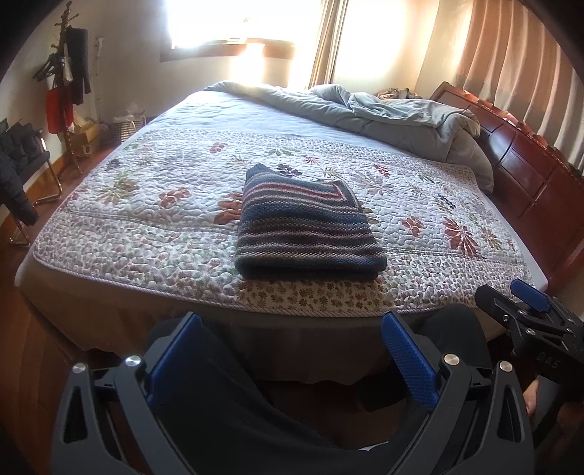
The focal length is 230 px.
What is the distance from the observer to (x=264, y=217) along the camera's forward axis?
0.364 m

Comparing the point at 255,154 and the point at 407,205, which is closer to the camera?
the point at 407,205

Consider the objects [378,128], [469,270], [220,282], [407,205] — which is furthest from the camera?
[378,128]

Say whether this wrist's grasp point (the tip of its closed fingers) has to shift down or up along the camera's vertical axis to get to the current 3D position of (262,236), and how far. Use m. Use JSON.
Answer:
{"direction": "up", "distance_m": 0.053}

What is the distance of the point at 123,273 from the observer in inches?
11.94

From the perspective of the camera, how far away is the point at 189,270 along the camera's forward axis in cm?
33.9

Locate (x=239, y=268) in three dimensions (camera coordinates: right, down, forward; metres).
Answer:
(-0.078, 0.029, 0.329)

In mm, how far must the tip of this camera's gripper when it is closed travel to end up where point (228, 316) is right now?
229

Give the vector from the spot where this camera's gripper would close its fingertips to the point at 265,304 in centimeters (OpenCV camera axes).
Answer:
(-4.0, 5.2, 20.8)

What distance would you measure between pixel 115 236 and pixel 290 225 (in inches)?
13.83

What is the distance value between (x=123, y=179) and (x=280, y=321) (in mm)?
562

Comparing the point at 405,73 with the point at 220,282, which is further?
the point at 405,73

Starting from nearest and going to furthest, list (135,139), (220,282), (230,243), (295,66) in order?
(220,282), (230,243), (135,139), (295,66)

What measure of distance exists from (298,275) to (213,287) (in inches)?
5.42

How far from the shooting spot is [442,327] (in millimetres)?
338

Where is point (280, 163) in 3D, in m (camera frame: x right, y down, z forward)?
(-0.033, -0.261, 0.652)

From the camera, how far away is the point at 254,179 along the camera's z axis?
43.3cm

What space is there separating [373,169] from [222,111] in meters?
0.887

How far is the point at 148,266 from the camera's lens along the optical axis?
0.325 metres

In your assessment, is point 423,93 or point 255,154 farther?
point 423,93

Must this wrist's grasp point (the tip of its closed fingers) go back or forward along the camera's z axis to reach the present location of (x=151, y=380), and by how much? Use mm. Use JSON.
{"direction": "back", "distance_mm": 71}

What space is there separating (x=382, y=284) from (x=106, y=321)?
1.814ft

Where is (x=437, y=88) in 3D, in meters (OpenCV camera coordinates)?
(1.331, -1.465, 1.320)

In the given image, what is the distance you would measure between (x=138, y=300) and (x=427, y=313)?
540mm

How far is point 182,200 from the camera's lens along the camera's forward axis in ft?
1.465

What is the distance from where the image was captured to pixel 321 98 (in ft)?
4.218

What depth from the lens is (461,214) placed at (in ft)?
2.148
